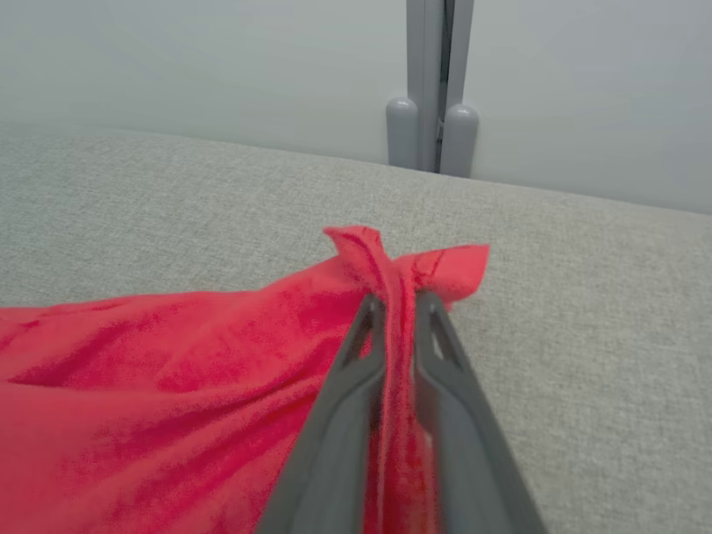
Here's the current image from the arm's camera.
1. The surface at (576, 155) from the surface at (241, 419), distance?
479mm
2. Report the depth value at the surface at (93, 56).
596mm
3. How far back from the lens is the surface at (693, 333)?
166mm
